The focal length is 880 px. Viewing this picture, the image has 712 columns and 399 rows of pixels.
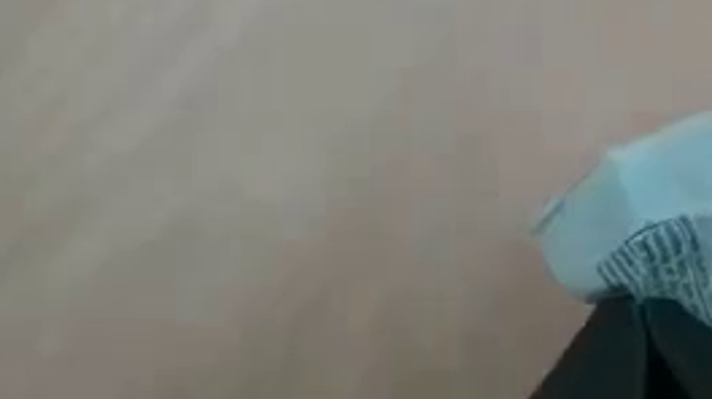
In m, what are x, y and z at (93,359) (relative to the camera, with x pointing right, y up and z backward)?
(-0.033, -0.021, -0.123)

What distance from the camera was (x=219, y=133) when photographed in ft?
0.431

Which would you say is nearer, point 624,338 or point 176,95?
point 624,338

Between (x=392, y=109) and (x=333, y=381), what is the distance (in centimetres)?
4.1

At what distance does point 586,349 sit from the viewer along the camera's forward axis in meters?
0.087

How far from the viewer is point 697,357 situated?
8.2 centimetres

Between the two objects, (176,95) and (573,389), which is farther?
(176,95)

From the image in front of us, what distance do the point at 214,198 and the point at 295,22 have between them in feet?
0.096

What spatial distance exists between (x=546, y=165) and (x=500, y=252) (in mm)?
16

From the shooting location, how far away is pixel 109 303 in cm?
12.5

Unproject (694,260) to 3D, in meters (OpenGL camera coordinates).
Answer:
(0.040, -0.007, -0.098)

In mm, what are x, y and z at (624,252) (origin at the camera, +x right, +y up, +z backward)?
(31, -6, -99)

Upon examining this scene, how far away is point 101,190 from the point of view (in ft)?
0.419

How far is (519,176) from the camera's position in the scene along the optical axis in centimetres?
13.7

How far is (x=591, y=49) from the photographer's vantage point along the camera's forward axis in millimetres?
143

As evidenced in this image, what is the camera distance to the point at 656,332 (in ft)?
0.294

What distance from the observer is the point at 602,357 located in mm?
84

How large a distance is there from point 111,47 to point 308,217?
3.6cm

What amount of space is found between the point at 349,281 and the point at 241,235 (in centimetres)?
1.6

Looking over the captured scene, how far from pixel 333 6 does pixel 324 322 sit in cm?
4.8
